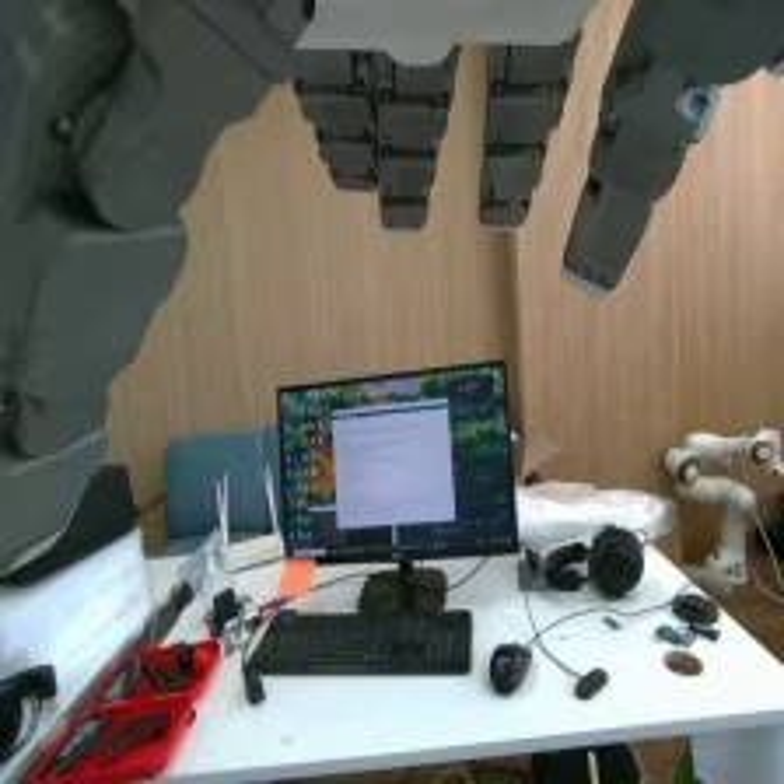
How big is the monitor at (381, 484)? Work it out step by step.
Actual span ≈ 52.7 cm
Edge pixels: (285, 491), (512, 475)
Span in the image = √((512 - 285)² + (491 - 475)²) = 228 px
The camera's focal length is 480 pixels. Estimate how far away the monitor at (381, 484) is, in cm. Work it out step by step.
Depth = focal length × actual span / span in the image = 480 × 52.7 / 228 = 110.9 cm
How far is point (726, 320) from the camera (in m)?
2.572
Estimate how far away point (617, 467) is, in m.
2.561
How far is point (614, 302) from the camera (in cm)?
252.6
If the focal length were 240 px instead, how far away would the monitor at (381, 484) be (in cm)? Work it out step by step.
Depth = focal length × actual span / span in the image = 240 × 52.7 / 228 = 55.5 cm
